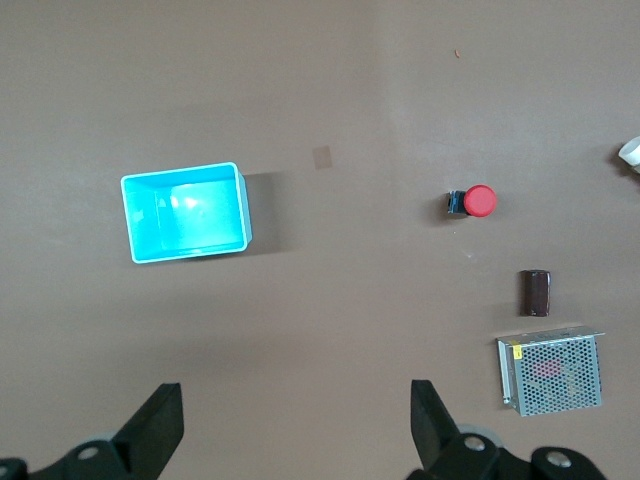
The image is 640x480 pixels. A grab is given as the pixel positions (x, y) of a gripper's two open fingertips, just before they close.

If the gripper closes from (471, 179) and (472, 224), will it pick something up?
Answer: Yes

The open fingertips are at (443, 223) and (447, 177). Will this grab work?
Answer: No

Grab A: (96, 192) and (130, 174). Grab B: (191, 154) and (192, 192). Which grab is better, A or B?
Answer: B

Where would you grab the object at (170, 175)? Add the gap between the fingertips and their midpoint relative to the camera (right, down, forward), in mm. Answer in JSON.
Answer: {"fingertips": [[188, 163], [191, 184]], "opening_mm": 28, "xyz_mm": [-176, -93, 510]}

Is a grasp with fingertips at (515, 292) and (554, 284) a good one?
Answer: Yes

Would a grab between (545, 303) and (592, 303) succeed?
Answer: No

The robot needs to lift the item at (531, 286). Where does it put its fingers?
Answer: [[515, 298], [554, 285]]

